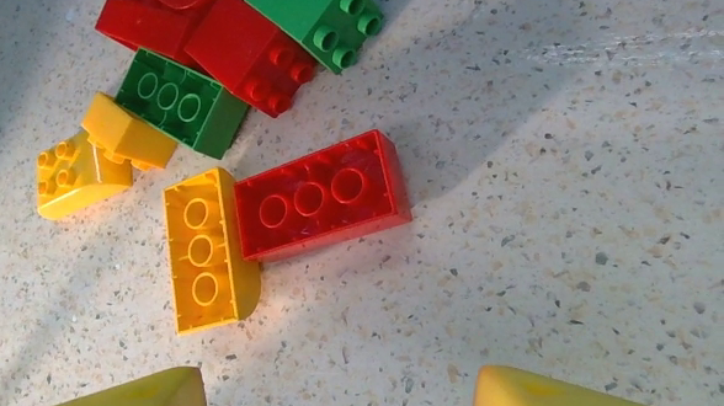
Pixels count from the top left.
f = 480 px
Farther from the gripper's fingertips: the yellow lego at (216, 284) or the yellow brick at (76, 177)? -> The yellow brick
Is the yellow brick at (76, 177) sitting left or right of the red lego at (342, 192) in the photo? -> Left
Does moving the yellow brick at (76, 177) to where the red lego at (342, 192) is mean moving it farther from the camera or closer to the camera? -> Closer
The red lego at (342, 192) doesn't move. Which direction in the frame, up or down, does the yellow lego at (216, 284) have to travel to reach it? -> Up
